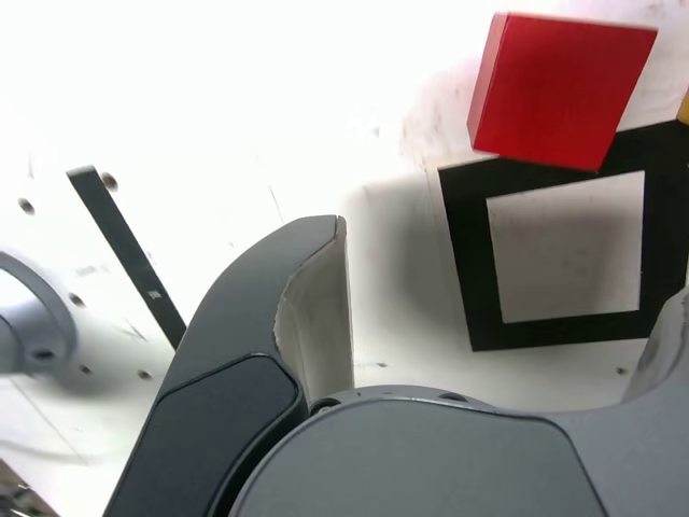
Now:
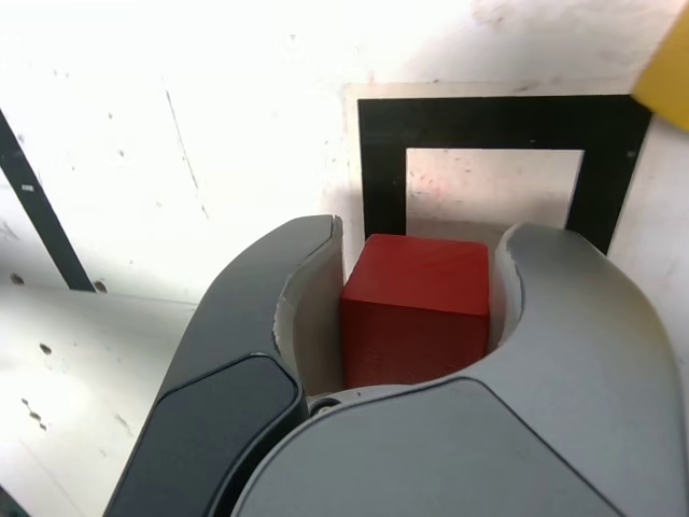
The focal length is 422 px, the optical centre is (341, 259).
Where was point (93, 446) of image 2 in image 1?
out of view
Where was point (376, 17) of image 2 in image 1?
[446, 104]
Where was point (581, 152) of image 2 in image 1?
[643, 172]
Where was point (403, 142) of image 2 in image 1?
[482, 194]
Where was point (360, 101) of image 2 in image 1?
[440, 170]
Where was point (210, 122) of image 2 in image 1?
[312, 210]
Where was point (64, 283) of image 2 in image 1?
hidden
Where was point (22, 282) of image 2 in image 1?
[149, 377]
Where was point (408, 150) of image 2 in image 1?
[488, 199]
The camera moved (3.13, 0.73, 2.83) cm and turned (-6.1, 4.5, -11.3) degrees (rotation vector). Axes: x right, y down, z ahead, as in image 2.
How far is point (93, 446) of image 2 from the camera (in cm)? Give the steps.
In image 1: out of view, so can't triangulate
Depth: about 38.3 cm
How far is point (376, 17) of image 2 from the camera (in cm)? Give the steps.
In image 1: (446, 104)
Lens distortion: small
Corrected for the turn = (446, 104) rotated by (6.1, -4.5, 11.3) degrees = (449, 76)
Disparity in x = 449 - 376 = 73 px
Pixels from centre = 449 - 341 = 108 px
Depth = (focal length * move right - pixels from centre * move ahead) / disparity = (422 * 3.13 - 108 * 2.83) / 73 = (1320.86 - 305.64) / 73 = 1015.22 / 73 = 13.9 cm
